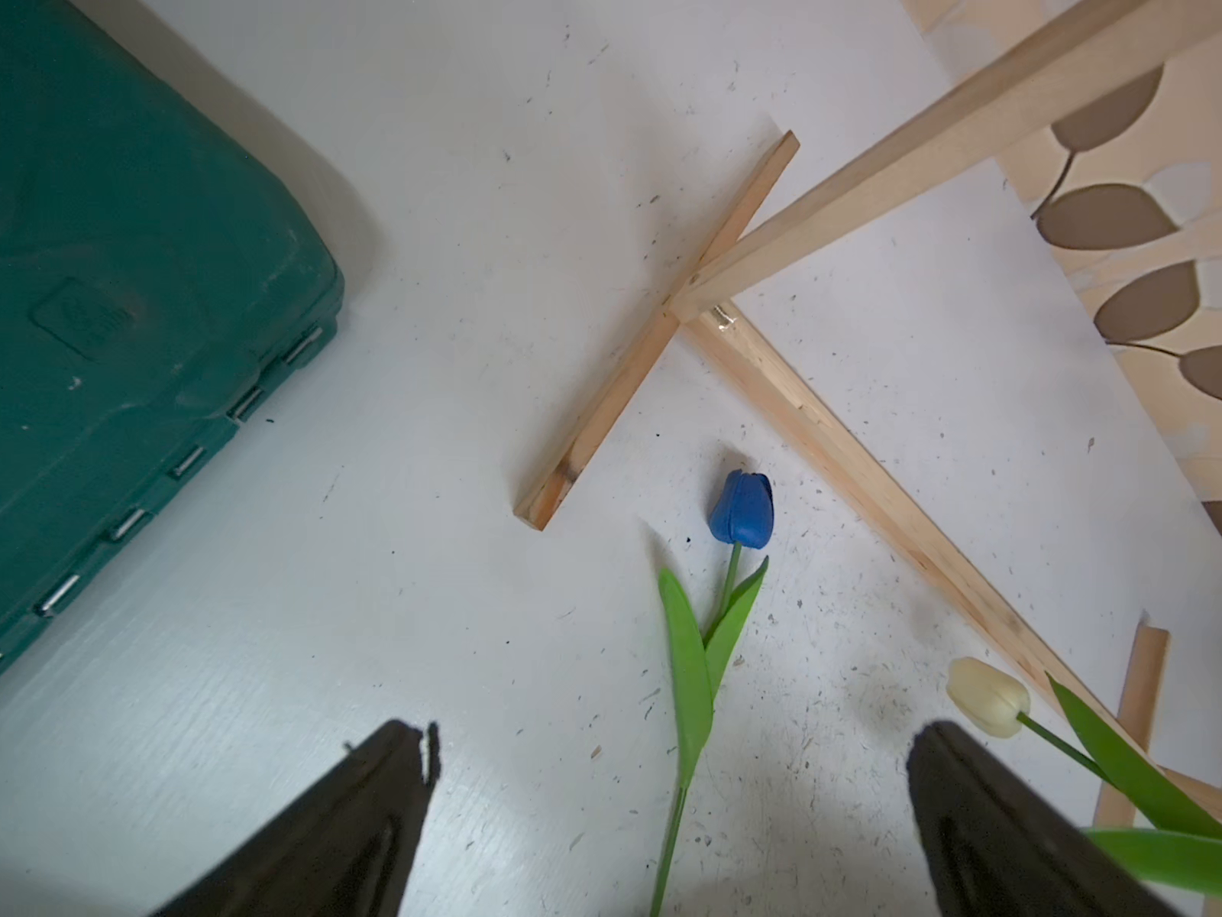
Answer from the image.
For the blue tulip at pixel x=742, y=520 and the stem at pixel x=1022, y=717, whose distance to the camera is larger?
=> The stem
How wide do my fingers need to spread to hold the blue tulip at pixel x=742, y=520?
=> ~0.032 metres
